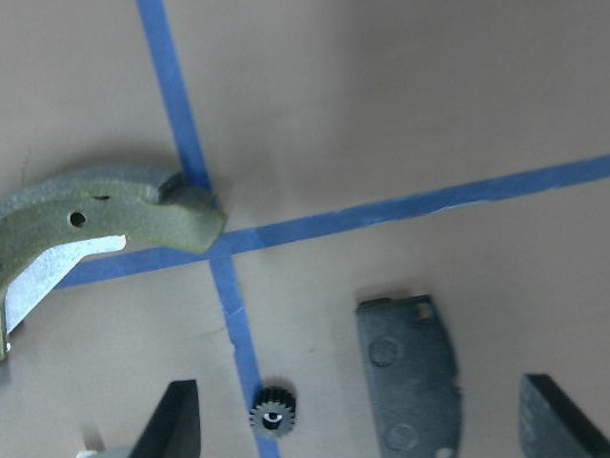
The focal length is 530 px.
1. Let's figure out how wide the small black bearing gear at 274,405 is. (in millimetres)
20 mm
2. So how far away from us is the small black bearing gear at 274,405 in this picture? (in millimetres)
237 mm
